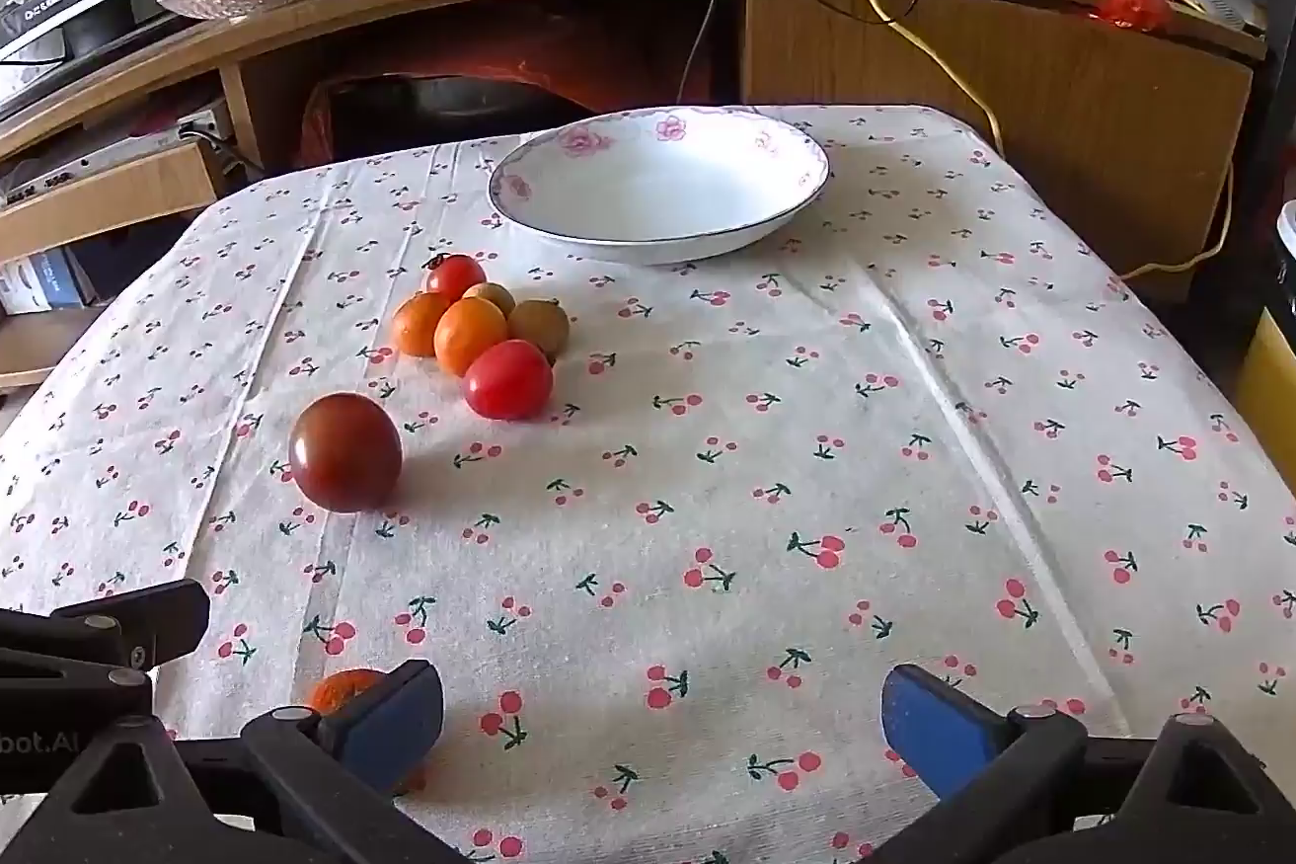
Planning a pinch grasp on the red tomato located at (x=510, y=379): how wide is it?
3.4 centimetres

How far off is the dark tomato located at (x=346, y=454) from whoever took this picture?
22.0 centimetres

For this image, determine the depth of the white floral plate located at (x=669, y=183).
38.8 centimetres

